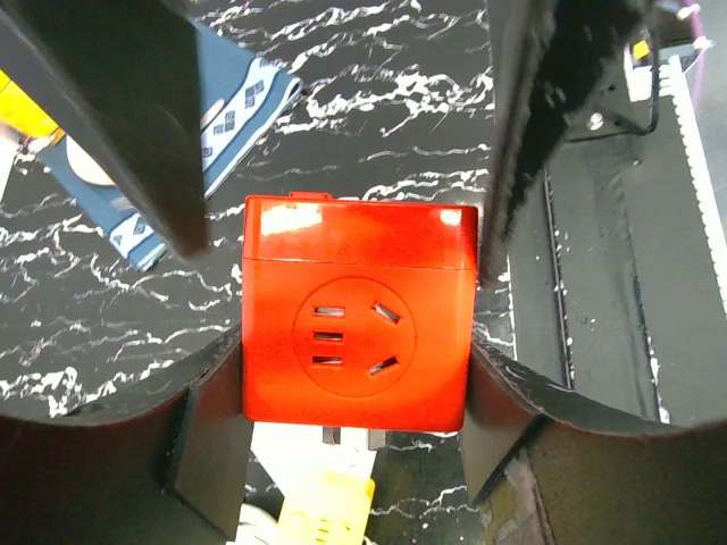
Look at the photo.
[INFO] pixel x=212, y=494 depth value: 0.109m
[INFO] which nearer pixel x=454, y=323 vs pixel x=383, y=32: pixel x=454, y=323
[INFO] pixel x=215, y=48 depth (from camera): 0.601m
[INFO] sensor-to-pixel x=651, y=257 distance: 0.374m
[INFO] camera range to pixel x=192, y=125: 0.130m
